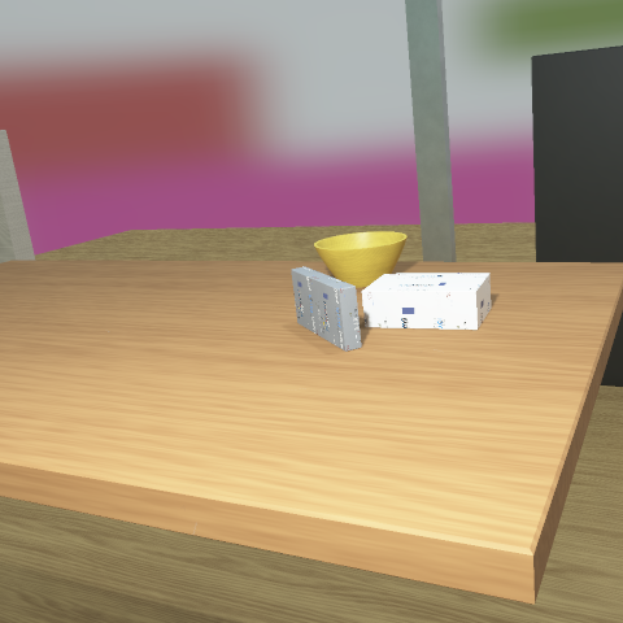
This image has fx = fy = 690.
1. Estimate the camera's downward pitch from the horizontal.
15 deg
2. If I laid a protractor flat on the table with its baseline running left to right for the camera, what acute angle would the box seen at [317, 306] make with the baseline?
67 deg
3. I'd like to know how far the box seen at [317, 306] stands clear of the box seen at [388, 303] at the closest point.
2.9 cm
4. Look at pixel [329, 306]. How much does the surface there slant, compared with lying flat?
90 deg
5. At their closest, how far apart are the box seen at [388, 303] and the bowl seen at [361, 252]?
7.5 cm
